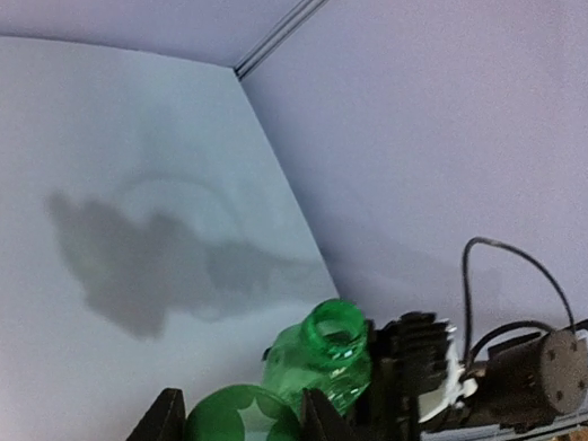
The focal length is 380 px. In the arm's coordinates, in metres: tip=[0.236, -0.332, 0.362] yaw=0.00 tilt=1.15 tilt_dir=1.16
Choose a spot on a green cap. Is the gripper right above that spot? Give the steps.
Green cap: pixel (242, 437)
Going straight down, the gripper lands at: (242, 407)
Offset right in the picture ≈ -0.008 m
Offset up in the picture ≈ -0.007 m
Picture right, in the arm's axes = (cos(yaw), sin(yaw)) = (cos(0.00), sin(0.00)) = (1.000, 0.000)
Picture up, in the arm's axes = (-sin(yaw), cos(yaw)) = (0.000, 1.000)
Move = offset right * picture right + offset up * picture up = -0.008 * (1.000, 0.000) + (-0.007) * (0.000, 1.000) = (-0.008, -0.007) m
New position = tip + move = (0.236, -0.332) + (-0.008, -0.007) = (0.228, -0.339) m
Length of the move = sqrt((-0.008)^2 + (-0.007)^2) = 0.011 m
Lined up (within 0.02 m)? 0.011 < 0.02, so yes
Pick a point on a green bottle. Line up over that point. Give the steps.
Green bottle: pixel (317, 354)
Going straight down, the gripper lands at: (242, 407)
Offset right in the picture ≈ 0.071 m
Offset up in the picture ≈ 0.027 m
Picture right, in the arm's axes = (cos(yaw), sin(yaw)) = (cos(0.00), sin(0.00)) = (1.000, 0.000)
Picture up, in the arm's axes = (-sin(yaw), cos(yaw)) = (0.000, 1.000)
Move = offset right * picture right + offset up * picture up = 0.071 * (1.000, 0.000) + 0.027 * (0.000, 1.000) = (0.071, 0.027) m
New position = tip + move = (0.236, -0.332) + (0.071, 0.027) = (0.307, -0.305) m
Length of the move = sqrt(0.071^2 + 0.027^2) = 0.076 m
Lined up already (within 0.02 m)? 0.076 >= 0.02, so no
